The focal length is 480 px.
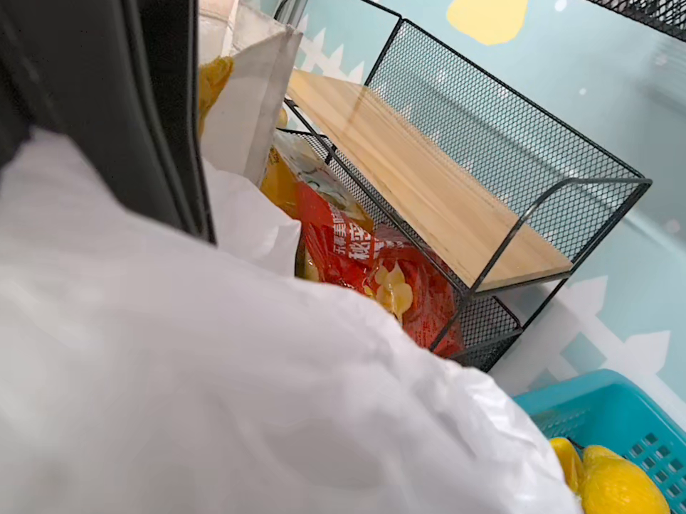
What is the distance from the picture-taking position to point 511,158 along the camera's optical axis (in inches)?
20.93

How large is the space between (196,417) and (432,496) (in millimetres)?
28

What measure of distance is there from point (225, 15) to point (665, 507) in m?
0.463

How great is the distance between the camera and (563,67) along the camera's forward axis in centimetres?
49.1

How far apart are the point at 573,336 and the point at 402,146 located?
0.238 metres

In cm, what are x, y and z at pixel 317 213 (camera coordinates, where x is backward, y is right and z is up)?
(-36.7, -2.2, 3.3)

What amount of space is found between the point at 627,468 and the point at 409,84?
43.8 centimetres

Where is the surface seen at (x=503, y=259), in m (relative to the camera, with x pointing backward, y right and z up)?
(-0.357, 0.112, 0.002)

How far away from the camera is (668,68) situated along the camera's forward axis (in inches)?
16.94

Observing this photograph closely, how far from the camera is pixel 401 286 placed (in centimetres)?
42.0

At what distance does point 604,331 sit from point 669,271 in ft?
0.244

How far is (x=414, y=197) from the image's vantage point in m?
0.366

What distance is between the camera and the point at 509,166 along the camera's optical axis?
1.751 ft

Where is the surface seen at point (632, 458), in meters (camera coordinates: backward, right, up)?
(-0.444, 0.234, -0.150)

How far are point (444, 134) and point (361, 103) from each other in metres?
0.142

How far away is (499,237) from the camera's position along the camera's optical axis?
1.270ft

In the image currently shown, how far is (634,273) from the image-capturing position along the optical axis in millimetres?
456

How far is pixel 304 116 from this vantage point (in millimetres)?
415
